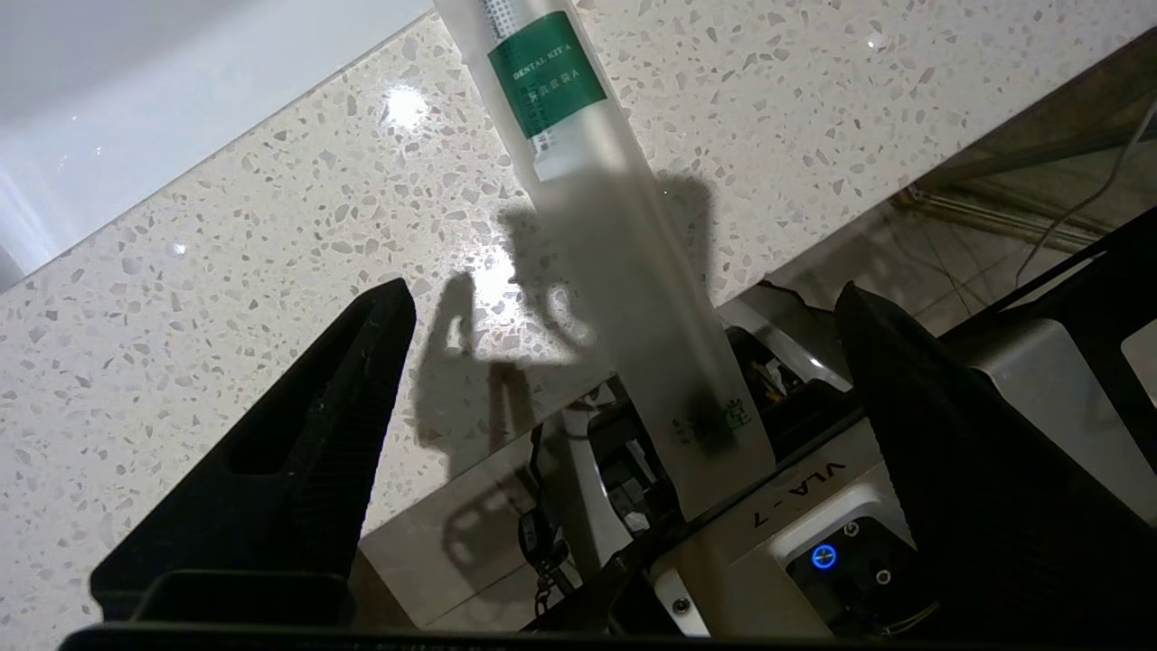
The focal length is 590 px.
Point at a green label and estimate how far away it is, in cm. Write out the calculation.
Position in the image: (548, 80)
Endpoints: (504, 92), (584, 53)
Apparent span = √((584 − 504)² + (92 − 53)²) = 89 px
True span ≈ 2.6 cm
Distance = focal length × true span / apparent span = 590 × 2.6 / 89 = 17.2 cm
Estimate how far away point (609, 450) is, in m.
0.824
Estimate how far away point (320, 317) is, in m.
0.197
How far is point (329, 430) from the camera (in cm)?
9.0
